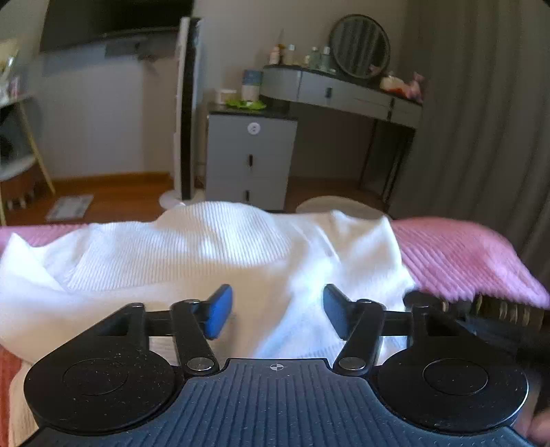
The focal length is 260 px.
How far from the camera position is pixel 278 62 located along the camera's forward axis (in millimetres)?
1169

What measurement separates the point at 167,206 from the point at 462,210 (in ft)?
5.07

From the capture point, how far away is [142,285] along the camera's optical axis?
20.9cm

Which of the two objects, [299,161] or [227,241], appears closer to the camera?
[227,241]

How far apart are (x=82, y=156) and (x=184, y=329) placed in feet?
5.65

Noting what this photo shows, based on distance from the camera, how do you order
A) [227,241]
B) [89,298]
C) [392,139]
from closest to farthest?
[89,298] → [227,241] → [392,139]

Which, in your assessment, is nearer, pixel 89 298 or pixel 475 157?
pixel 89 298

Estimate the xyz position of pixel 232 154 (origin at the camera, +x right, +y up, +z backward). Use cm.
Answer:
(-20.3, 32.9, -110.7)

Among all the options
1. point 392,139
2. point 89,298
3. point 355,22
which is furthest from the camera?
point 392,139

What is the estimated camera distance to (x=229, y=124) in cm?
102.8

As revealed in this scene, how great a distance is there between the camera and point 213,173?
44.56 inches

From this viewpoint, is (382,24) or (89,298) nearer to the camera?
(89,298)

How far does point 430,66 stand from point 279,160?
108.6 cm

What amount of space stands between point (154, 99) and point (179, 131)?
36.6 cm

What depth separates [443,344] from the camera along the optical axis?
0.197 ft

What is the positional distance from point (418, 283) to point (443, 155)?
122.2 cm

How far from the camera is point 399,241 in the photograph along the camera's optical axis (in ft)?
1.08

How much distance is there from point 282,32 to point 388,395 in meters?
1.57

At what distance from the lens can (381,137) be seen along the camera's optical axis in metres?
1.60

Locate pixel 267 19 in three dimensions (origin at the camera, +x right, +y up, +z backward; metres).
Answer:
(-0.054, 1.160, -1.071)

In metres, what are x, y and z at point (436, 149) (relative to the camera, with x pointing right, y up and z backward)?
(0.875, 0.431, -1.168)

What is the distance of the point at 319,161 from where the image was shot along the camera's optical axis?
65.62 inches

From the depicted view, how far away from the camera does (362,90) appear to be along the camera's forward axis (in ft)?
3.59
